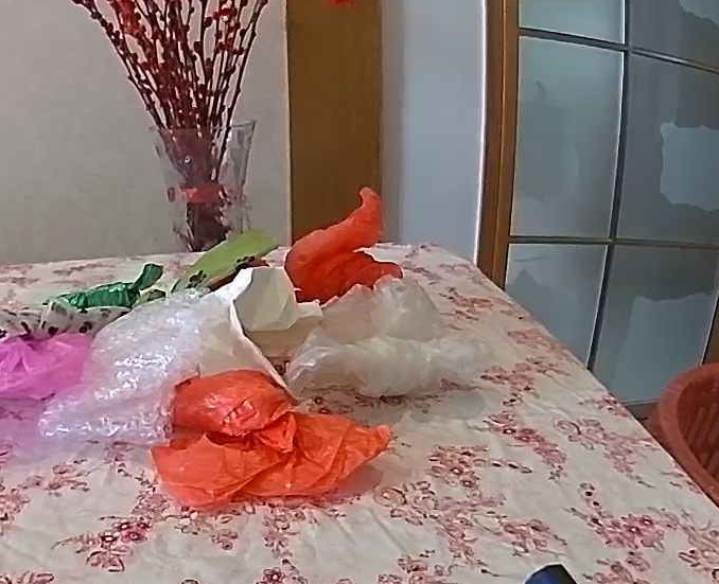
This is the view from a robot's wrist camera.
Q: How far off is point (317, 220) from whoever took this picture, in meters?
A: 1.166
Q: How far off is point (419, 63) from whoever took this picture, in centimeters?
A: 112.4
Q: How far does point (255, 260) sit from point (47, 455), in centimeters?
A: 19.4
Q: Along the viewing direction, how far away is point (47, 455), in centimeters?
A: 33.8
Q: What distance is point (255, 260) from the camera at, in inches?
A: 17.8
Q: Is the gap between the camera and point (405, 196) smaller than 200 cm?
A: Yes
